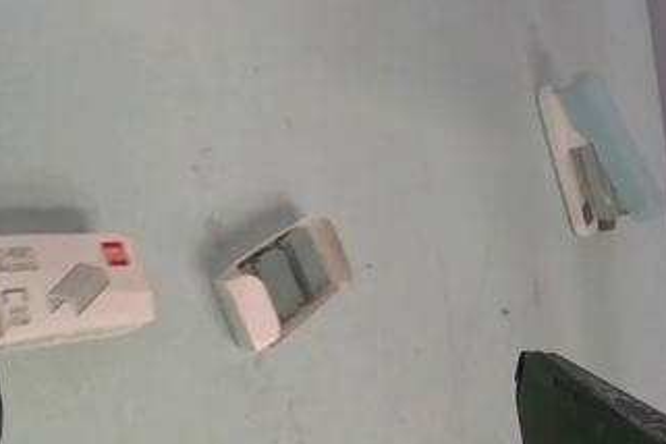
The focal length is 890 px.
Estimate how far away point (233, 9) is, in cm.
36.0
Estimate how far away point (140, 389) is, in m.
0.294
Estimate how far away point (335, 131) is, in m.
0.403
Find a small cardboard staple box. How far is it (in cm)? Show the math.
Position in the image: (50, 287)
Opposite edges: (48, 235), (56, 343)
Apparent span = sqrt((56 - 48)**2 + (343 - 235)**2) = 108 px
Physical span ~ 3.1 cm
Distance = focal length * physical span / apparent span = 890 * 3.1 / 108 = 25.5 cm
